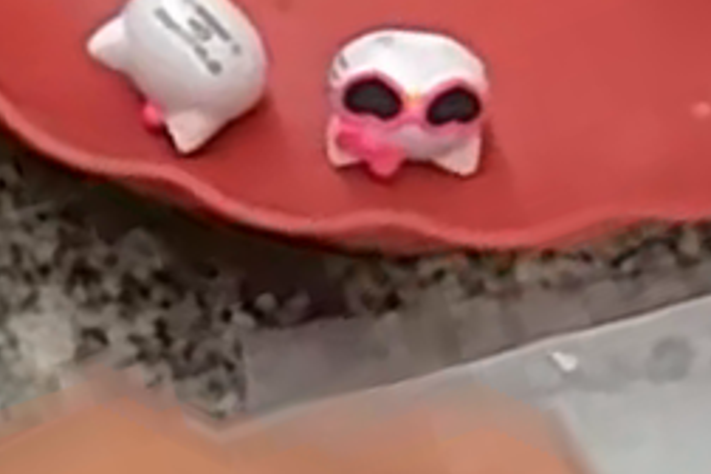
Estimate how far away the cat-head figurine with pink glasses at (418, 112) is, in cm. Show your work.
Edges: (328, 103), (488, 103)
Physical span ≈ 2.6 cm
Span in pixels = 488 − 328 = 160 px
Focal length ≈ 1990 px
Distance from the camera = focal length × physical span ÷ span in pixels = 1990 × 2.6 ÷ 160 = 32.3 cm
